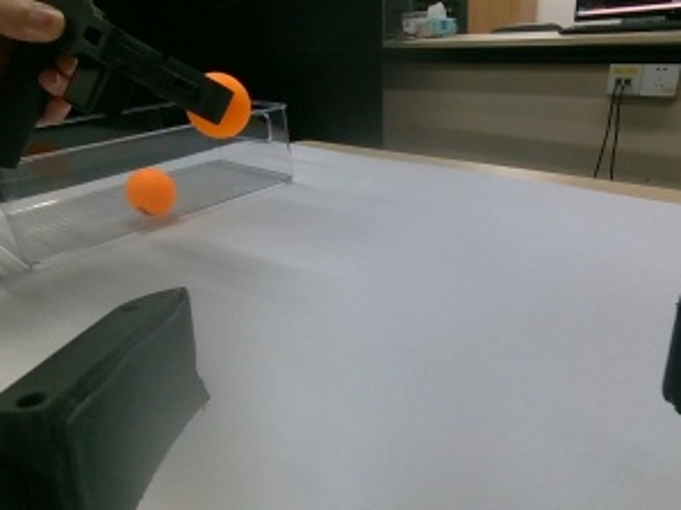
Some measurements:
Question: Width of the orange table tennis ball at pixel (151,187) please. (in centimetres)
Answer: 4.0 cm

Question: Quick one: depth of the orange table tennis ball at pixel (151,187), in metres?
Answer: 0.397 m

